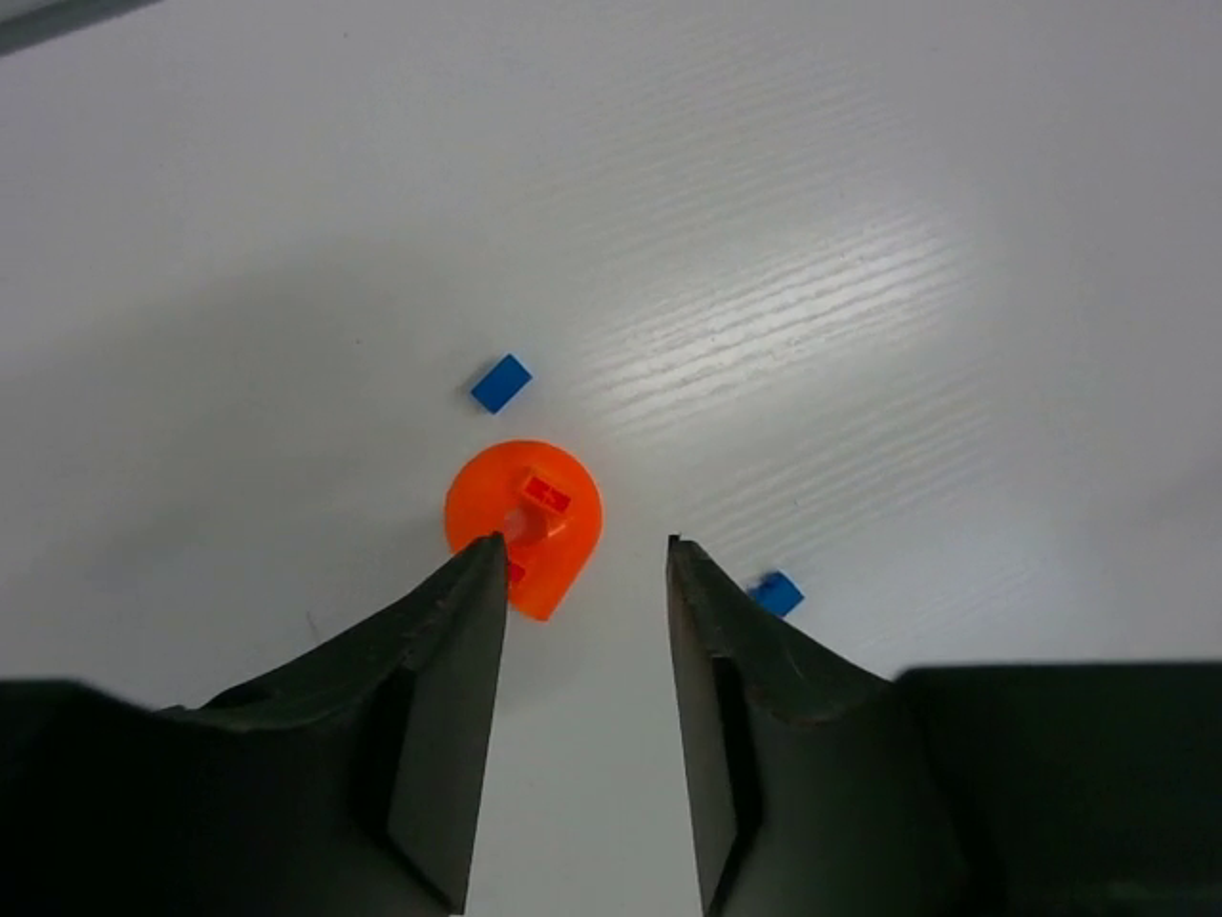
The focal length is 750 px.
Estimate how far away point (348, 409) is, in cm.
21.7
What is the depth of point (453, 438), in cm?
22.3
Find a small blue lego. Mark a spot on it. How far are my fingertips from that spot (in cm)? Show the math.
Where the fingertips would meet: pixel (584, 552), depth ≈ 14.9 cm
Small blue lego: pixel (506, 377), depth ≈ 20.8 cm
Forward = object depth - fingertip depth = 20.8 - 14.9 = 5.9 cm
Right of the fingertips ≈ -2.4 cm
Down from the fingertips ≈ -4.1 cm
Straight-line distance = √(forward² + right² + down²) = √(5.9² + (-2.4)² + (-4.1)²) = 7.6 cm
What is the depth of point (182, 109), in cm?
20.1
